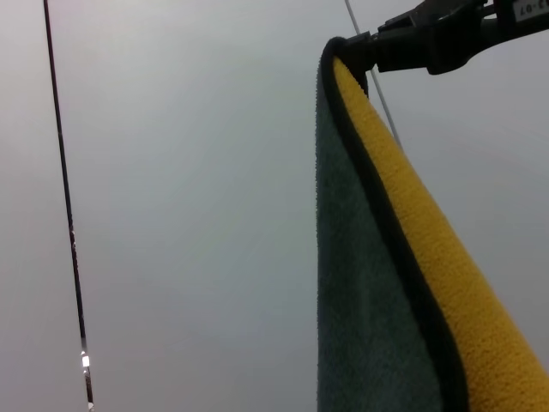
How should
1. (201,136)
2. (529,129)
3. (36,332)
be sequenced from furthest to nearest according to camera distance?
1. (529,129)
2. (201,136)
3. (36,332)

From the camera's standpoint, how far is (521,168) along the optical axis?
67.5 centimetres

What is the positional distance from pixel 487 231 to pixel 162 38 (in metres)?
0.448

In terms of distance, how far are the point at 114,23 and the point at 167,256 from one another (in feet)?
0.958

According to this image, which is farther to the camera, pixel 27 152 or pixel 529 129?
pixel 529 129

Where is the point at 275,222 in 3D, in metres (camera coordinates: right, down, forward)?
(0.008, 0.015, 0.562)

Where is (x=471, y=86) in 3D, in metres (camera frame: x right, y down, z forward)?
(0.273, -0.165, 0.711)

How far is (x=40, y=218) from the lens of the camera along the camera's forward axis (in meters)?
0.513

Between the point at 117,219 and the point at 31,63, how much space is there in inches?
8.01

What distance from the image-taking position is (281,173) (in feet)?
1.919

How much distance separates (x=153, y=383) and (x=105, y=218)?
0.546 feet

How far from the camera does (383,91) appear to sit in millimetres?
671

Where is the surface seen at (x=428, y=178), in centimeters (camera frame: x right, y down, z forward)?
(19.3, -3.6, 63.5)

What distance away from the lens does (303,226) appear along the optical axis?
0.568 metres

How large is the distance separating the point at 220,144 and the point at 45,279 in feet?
0.739

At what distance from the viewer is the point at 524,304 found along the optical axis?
0.597 meters

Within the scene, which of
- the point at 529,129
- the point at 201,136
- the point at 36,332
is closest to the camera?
the point at 36,332

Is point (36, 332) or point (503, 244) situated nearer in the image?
point (36, 332)

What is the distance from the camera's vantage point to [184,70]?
60.8 centimetres

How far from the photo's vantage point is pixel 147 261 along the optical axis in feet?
1.703

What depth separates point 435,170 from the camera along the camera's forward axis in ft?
2.101

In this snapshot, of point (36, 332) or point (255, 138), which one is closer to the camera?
point (36, 332)

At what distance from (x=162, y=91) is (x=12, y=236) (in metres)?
0.220
